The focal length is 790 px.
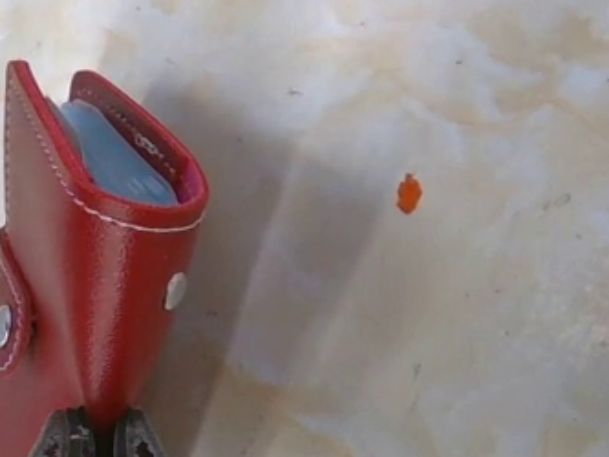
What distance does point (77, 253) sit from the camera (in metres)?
0.122

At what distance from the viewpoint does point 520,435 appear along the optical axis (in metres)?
0.146

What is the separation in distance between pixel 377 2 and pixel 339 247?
0.048 meters

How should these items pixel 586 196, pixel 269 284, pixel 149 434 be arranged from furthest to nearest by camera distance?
1. pixel 269 284
2. pixel 586 196
3. pixel 149 434

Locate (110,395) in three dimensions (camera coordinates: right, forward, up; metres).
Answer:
(-0.032, 0.126, -0.027)

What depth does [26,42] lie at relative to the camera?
8.47 inches

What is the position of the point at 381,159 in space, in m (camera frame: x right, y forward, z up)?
(0.014, 0.162, 0.013)

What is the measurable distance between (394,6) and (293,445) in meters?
0.090

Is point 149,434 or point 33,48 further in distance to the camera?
point 33,48

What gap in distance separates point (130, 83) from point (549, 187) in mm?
100

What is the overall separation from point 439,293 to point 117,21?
0.105 meters

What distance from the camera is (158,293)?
0.123 metres

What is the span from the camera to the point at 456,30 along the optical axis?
0.157 metres

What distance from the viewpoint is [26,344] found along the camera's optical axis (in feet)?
0.496

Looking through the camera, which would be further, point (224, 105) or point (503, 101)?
point (224, 105)

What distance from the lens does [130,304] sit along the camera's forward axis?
12.1 centimetres

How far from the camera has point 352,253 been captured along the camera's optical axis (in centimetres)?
16.4

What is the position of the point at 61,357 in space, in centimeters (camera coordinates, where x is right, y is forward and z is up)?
(-4.3, 13.5, -2.3)

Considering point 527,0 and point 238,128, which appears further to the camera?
point 238,128

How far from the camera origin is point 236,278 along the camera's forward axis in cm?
17.7

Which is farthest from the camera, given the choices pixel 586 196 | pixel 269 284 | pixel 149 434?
pixel 269 284
